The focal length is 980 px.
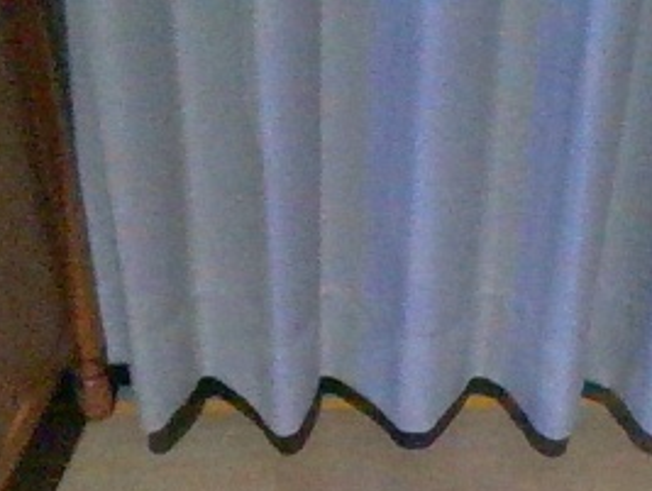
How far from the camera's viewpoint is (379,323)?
0.932 m

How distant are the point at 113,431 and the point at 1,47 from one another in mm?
481

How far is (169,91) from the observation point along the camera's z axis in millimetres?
856

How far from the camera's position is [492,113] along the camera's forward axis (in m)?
0.831

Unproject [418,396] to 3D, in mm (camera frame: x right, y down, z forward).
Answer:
(89, 145, 916)

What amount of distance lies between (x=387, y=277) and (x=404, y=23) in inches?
9.08

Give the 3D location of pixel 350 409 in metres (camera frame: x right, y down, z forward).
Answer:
(0.028, 0.188, 1.107)

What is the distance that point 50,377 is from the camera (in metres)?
0.862

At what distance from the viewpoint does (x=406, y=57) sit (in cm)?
81.6

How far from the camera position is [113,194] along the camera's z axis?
87.0 cm

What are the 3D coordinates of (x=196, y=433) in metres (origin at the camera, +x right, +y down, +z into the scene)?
(-0.144, 0.210, 1.076)

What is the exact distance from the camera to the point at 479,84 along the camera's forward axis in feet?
2.661

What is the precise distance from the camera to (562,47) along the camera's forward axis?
79.1 cm

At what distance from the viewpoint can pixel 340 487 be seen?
981 mm

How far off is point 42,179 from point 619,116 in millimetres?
490

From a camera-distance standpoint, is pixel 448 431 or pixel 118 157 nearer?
pixel 118 157

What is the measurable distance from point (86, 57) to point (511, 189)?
374 millimetres

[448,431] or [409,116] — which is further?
[448,431]

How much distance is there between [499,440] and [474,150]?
1.205 feet

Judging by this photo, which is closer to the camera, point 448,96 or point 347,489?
point 448,96

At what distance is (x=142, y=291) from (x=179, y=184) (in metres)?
0.103
